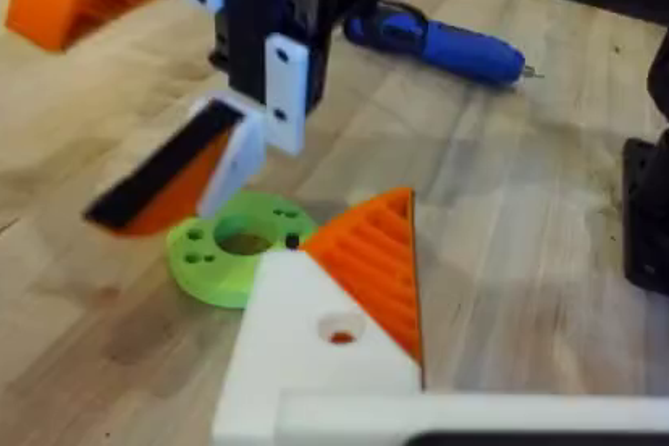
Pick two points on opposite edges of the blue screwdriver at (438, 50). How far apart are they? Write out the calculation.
Real size ~ 4.3 cm
Edge pixels: (434, 65), (447, 25)
Size in the image = sqrt((447 - 434)**2 + (65 - 25)**2) = 42 px
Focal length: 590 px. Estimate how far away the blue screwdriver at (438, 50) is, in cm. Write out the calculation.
Depth = focal length * real size / size in the image = 590 * 4.3 / 42 = 60.4 cm
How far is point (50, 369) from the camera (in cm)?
29.0
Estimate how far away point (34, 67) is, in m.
0.494
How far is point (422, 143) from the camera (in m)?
0.513
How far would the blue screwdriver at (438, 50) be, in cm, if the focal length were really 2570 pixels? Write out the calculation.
Depth = focal length * real size / size in the image = 2570 * 4.3 / 42 = 263.1 cm
